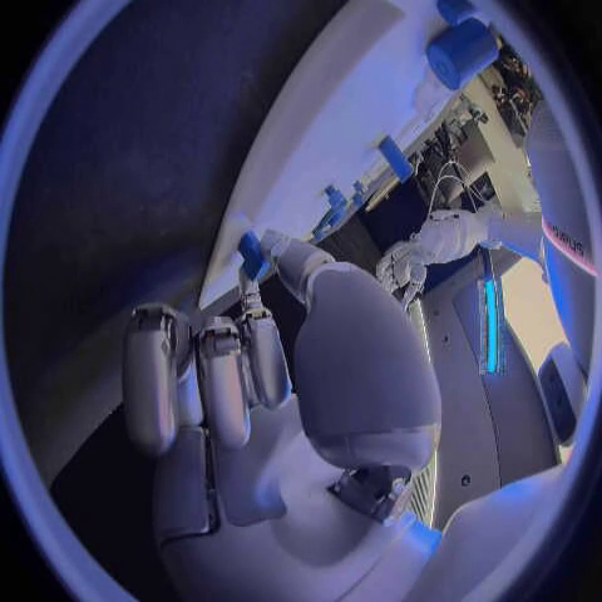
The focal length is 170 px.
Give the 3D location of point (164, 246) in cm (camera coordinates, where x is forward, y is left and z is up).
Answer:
(7.2, 6.9, 2.3)

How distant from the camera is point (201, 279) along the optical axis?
0.13 metres

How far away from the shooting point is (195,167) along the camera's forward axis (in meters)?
0.06

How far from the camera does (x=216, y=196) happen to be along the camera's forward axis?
0.251ft

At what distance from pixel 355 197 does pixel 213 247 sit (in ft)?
1.06

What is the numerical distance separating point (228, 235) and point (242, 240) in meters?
0.02

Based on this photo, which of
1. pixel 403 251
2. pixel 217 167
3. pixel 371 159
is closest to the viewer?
pixel 217 167

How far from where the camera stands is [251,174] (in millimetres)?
74

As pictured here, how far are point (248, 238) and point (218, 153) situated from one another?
6.1cm

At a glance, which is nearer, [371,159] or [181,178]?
[181,178]

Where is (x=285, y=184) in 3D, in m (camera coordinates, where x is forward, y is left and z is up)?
(0.085, 0.006, 0.051)

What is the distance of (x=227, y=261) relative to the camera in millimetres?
130

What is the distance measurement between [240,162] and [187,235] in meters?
0.04

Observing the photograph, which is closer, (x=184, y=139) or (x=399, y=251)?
(x=184, y=139)

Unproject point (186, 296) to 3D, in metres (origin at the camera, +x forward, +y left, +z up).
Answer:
(0.127, 0.094, 0.003)

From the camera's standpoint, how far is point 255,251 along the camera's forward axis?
0.12 meters

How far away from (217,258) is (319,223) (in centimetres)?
20.6

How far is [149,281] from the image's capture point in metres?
0.08

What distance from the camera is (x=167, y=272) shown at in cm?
8.7

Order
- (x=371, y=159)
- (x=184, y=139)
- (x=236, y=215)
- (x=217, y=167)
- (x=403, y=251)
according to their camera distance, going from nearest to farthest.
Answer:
(x=184, y=139) → (x=217, y=167) → (x=236, y=215) → (x=371, y=159) → (x=403, y=251)

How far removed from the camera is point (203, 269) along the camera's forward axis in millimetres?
120

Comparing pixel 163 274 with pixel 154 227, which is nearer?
pixel 154 227
